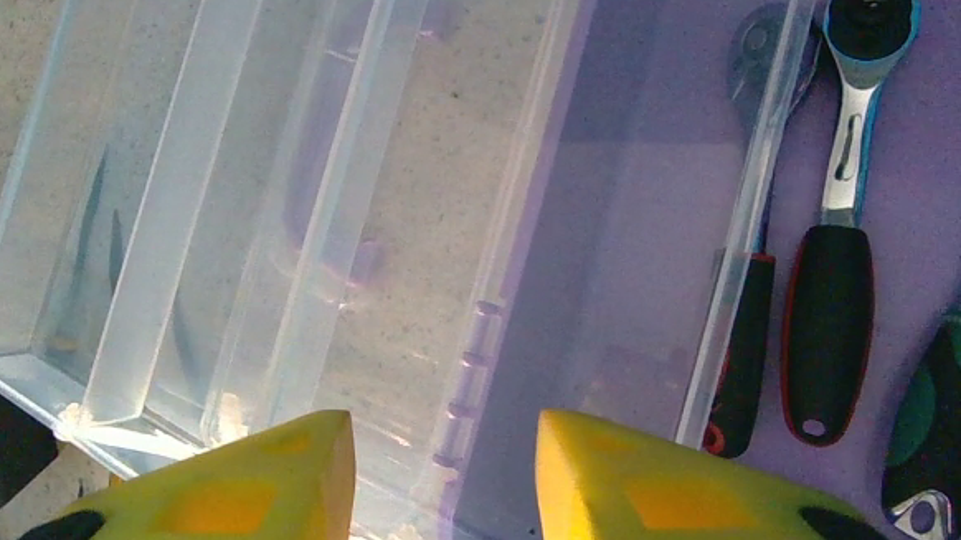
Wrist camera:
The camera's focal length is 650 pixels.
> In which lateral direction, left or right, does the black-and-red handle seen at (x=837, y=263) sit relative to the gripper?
right
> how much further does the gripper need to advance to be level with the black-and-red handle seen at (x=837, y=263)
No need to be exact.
10 cm
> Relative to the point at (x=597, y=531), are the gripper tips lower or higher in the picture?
higher
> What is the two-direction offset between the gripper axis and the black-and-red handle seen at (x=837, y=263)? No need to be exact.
right 12 cm; down 3 cm
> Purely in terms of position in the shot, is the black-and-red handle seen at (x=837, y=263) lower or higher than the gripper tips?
higher
